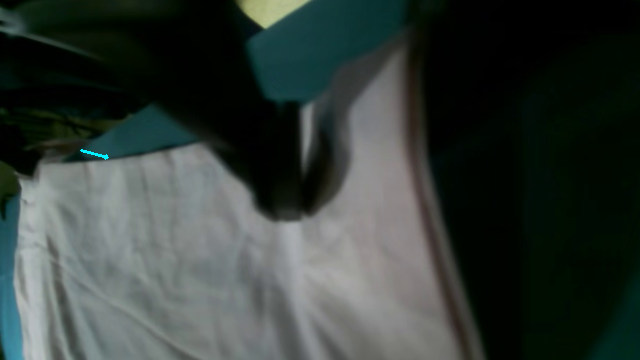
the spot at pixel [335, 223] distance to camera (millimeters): 101
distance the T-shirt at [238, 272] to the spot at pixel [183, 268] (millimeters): 39
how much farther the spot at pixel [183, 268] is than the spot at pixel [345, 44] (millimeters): 35
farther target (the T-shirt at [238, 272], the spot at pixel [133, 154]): spot at pixel [133, 154]
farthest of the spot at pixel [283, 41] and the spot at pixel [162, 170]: spot at pixel [162, 170]
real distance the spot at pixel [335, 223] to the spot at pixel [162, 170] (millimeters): 115
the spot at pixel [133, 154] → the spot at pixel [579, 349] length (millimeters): 225
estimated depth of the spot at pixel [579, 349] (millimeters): 67
